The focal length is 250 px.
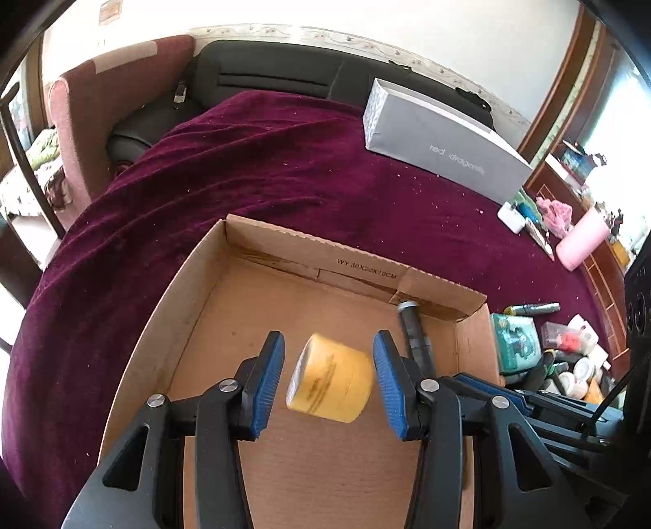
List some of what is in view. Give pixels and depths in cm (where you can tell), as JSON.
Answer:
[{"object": "yellow round jar", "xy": [330, 381], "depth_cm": 9.6}, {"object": "pink bottle", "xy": [582, 240]}, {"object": "maroon cloth", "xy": [244, 163], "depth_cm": 23.4}, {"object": "open cardboard box", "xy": [309, 248], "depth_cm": 15.2}, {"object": "grey shoe box", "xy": [440, 138], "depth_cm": 28.6}]

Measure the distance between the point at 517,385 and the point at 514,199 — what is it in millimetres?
391

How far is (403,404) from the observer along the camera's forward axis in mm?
70

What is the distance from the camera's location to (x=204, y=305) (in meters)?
0.142

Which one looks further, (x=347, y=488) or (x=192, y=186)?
(x=192, y=186)

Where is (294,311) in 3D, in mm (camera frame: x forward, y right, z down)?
(155, -20, 23)

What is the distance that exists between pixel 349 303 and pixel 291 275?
0.143ft

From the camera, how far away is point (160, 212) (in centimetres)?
17.2

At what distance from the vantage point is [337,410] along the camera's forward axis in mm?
97

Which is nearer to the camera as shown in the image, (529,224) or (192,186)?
(192,186)

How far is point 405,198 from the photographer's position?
27.2 cm

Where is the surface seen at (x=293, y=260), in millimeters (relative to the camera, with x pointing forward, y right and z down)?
(161, -21, -9)

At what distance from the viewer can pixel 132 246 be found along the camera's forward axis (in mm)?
149

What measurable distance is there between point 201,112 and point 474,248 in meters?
1.334

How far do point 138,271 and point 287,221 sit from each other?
127mm

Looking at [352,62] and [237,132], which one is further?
[352,62]

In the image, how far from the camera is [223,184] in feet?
0.695

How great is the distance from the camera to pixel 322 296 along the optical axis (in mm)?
166
